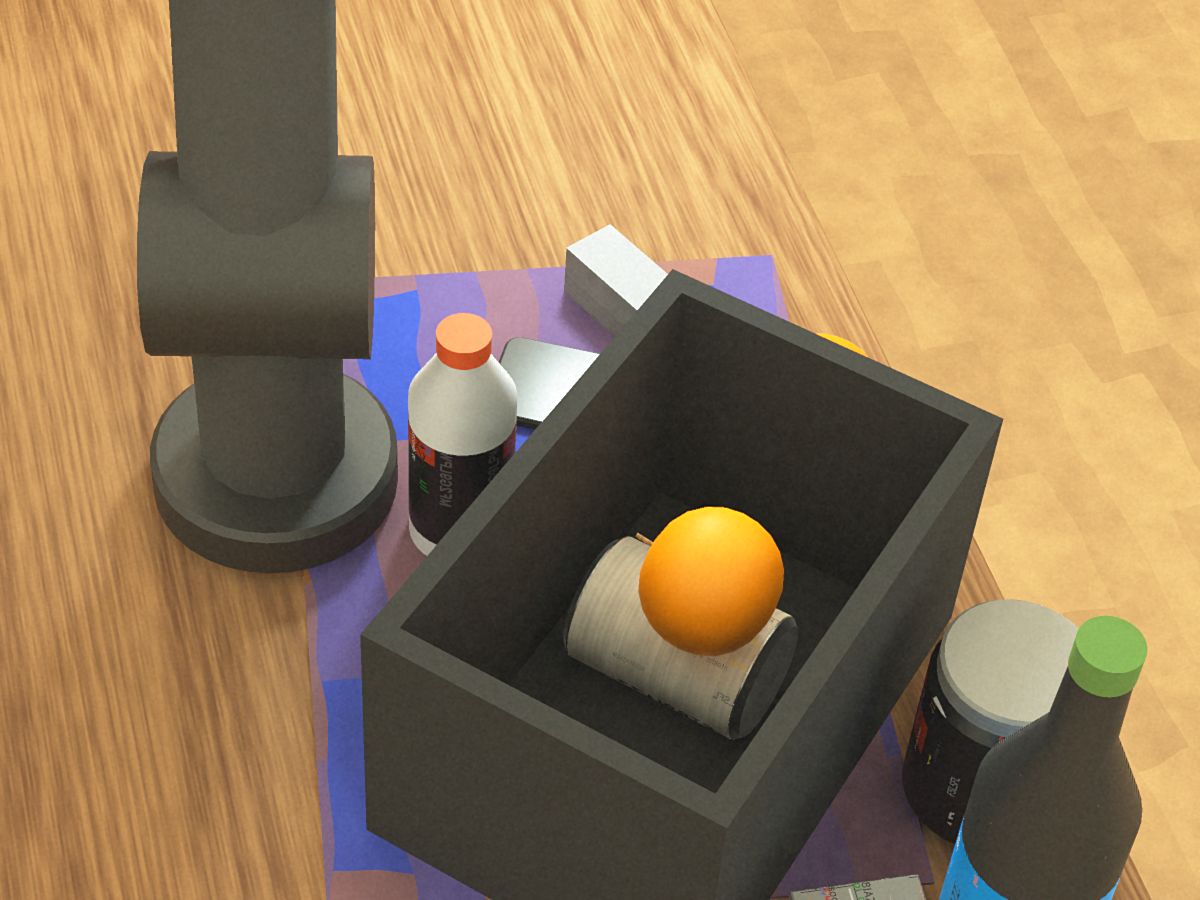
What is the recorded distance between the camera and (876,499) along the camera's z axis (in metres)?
1.360

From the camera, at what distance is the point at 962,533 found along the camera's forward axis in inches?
52.15

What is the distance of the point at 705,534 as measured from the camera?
4.083 feet

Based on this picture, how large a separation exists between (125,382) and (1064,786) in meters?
0.681

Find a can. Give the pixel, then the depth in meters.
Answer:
(662,668), 1.309 meters

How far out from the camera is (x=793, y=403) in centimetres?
134.5

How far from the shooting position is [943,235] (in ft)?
9.154

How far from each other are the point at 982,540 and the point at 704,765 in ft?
3.969

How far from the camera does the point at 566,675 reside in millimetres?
1367

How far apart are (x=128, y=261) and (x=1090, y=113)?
5.452 feet

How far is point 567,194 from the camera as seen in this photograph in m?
1.636

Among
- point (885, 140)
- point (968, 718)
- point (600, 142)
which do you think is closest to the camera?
point (968, 718)

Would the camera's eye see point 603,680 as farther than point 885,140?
No

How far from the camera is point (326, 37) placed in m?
1.229

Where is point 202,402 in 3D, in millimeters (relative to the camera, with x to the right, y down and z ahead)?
(-221, -26, 1369)

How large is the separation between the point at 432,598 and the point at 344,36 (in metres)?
0.655

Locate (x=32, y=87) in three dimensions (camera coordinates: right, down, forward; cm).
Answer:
(-38.8, -24.8, 167.8)

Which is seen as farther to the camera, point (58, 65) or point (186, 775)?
point (58, 65)
